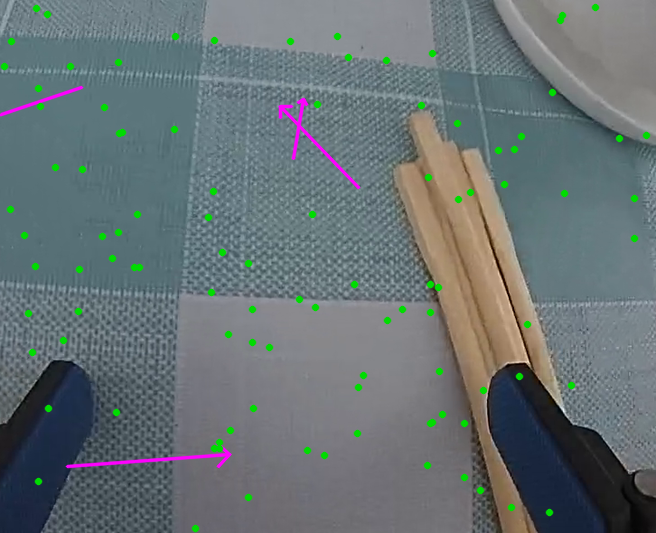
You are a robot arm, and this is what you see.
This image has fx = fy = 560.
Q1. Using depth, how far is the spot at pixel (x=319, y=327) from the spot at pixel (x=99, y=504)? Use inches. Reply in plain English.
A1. They're about 2.6 inches apart.

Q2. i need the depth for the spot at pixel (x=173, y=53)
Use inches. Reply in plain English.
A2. Roughly 5.6 inches.

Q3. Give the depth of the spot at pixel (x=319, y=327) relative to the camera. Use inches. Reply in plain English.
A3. Close to 5.2 inches.

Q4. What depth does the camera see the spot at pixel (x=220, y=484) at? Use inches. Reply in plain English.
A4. Its depth is about 4.6 inches.

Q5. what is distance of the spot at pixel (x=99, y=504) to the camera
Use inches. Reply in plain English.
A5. It's 4.3 inches away.

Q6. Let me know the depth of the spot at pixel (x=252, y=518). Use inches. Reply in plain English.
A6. It's roughly 4.5 inches from the lens.

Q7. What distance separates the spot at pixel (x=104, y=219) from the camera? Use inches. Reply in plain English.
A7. The camera is 5.0 inches from the spot at pixel (x=104, y=219).

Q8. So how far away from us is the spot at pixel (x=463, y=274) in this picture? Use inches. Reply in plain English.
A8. It's about 5.5 inches away.

